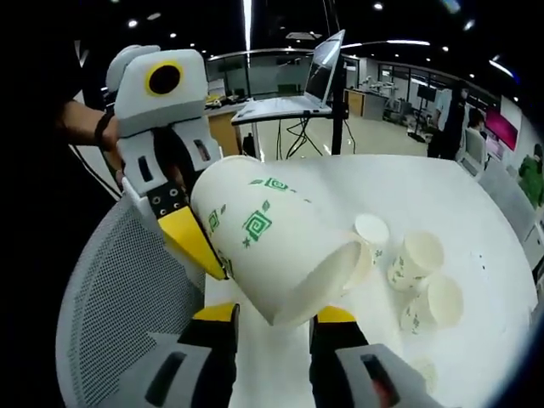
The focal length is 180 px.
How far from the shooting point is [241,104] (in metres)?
1.406

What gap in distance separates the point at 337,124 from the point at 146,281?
0.678 meters

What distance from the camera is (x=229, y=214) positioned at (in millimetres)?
77

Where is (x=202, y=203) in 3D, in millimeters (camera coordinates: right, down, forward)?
(-37, -7, 89)

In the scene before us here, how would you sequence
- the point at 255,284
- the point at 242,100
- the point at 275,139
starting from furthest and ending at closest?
1. the point at 275,139
2. the point at 242,100
3. the point at 255,284

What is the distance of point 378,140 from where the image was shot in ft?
8.057

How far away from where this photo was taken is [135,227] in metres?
0.203

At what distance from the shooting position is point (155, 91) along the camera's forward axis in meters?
0.080

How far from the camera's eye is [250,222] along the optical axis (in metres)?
0.070

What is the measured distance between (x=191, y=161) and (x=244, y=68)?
5899mm

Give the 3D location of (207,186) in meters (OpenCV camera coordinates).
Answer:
(-0.034, -0.016, 0.087)

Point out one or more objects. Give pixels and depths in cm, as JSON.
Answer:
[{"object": "stand", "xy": [285, 106], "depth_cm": 46.3}]

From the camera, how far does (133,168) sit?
91mm

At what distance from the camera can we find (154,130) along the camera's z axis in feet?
0.353

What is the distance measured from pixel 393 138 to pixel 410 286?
3.609m

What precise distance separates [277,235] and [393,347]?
257 millimetres

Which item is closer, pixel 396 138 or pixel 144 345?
pixel 144 345

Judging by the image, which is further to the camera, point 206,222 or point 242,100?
point 242,100
